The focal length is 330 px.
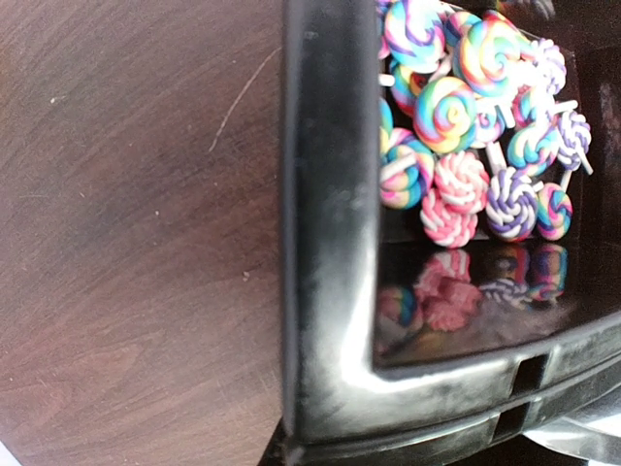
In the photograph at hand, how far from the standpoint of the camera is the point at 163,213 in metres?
0.135

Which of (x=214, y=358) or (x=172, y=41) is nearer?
(x=172, y=41)

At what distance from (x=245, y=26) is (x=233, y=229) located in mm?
91

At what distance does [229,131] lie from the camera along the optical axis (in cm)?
12.9

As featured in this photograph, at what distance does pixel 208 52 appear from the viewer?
0.121 meters

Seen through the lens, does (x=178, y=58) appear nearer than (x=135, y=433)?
Yes

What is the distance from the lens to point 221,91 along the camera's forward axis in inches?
4.93

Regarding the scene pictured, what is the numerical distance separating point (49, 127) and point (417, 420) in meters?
0.196

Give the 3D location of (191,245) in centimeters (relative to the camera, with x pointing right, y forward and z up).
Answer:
(-5.6, 13.8, -0.1)

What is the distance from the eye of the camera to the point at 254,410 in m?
0.156

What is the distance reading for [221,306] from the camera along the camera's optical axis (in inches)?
5.67

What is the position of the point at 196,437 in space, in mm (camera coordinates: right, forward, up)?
(-72, 161, -115)

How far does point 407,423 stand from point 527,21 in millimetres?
174

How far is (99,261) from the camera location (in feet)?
0.453

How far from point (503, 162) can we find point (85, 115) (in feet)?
0.628

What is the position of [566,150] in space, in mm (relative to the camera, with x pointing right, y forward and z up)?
(114, 116, 42)

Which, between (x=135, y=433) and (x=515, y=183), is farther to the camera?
(x=135, y=433)

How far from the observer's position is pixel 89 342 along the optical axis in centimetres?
14.7

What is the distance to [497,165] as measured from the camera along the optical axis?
0.116m

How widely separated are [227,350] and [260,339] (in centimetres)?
1.8

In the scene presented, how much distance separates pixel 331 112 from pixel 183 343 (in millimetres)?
142
